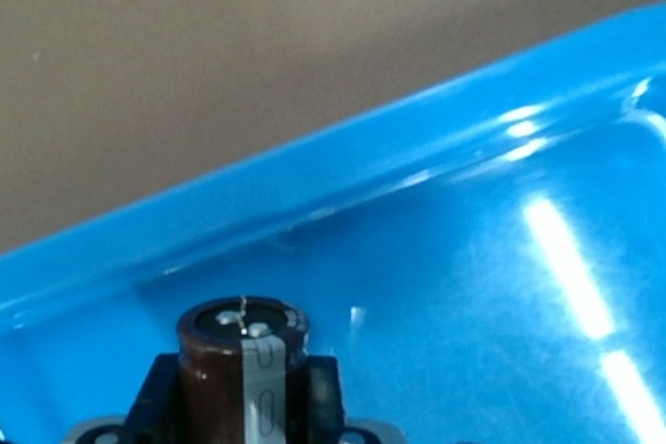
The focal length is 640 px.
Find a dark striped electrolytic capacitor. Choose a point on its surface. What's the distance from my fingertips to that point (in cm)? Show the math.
Where the fingertips would meet: pixel (244, 414), depth: about 16.4 cm
Dark striped electrolytic capacitor: pixel (244, 356), depth: about 13.0 cm
Ahead = object depth - fingertip depth = 13.0 - 16.4 = -3.4 cm
Right of the fingertips: about 0.2 cm
Down from the fingertips: about -2.5 cm
Straight-line distance = sqrt(ahead^2 + right^2 + down^2) = sqrt((-3.4)^2 + 0.2^2 + (-2.5)^2) = 4.2 cm
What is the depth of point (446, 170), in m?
0.162
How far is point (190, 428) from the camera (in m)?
0.140
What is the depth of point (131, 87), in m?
0.175
